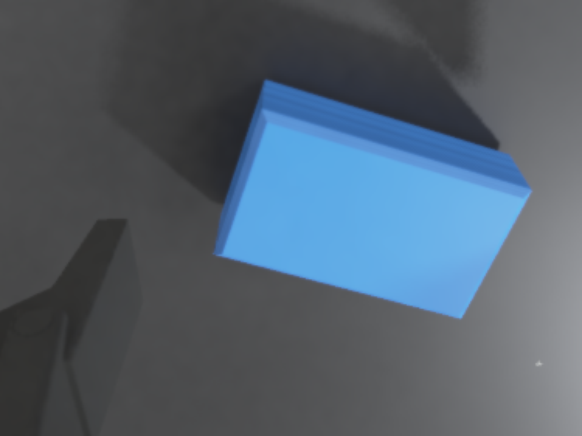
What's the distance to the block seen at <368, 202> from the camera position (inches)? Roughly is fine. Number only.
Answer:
5
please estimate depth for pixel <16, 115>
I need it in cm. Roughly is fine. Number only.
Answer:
13
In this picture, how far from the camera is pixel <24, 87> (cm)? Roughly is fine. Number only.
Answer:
12
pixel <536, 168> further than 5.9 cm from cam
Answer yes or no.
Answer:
yes
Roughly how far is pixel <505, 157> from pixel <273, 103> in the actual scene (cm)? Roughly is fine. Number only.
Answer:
5
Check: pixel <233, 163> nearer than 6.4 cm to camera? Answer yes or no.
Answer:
no
